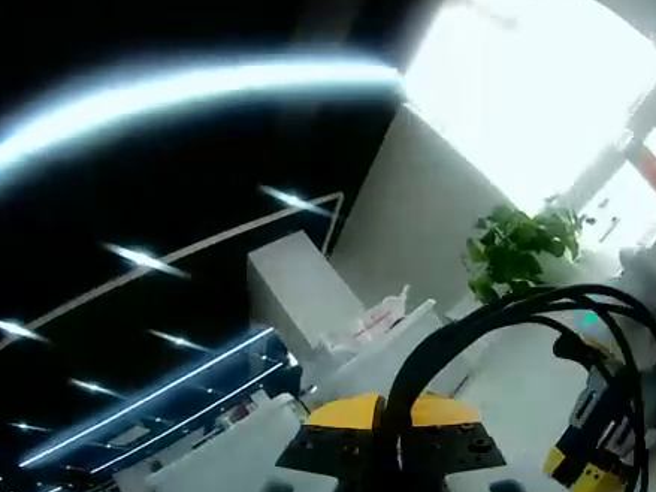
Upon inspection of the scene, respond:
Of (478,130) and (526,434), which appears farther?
(478,130)

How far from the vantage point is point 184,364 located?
4.25 metres

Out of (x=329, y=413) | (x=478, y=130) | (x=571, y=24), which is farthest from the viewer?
(x=478, y=130)

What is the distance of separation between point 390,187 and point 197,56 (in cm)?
234.4

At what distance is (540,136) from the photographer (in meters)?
1.89

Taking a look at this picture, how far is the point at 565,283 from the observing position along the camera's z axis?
27.06 inches

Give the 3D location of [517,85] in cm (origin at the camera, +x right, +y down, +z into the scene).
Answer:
(140.1, -125.5, 187.5)

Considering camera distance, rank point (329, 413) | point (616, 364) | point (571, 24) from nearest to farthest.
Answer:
point (329, 413), point (616, 364), point (571, 24)

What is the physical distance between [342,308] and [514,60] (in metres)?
2.70

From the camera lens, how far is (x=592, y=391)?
162 mm

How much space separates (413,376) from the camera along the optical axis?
99 mm

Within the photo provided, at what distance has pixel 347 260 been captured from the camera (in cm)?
438.3

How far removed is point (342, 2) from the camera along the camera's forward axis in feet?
6.02

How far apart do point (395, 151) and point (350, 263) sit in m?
1.79

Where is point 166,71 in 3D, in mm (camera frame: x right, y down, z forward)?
(-1111, -1085, 1621)

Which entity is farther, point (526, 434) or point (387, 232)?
point (387, 232)

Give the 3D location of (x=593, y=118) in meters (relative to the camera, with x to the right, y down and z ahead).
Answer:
(1.827, -0.923, 1.498)

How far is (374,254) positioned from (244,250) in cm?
157.1

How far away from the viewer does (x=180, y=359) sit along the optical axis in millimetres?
4123

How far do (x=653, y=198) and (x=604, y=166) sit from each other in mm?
1639

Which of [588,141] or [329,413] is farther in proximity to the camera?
[588,141]

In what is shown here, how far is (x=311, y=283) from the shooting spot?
3.16 m

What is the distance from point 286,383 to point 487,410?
510.0cm
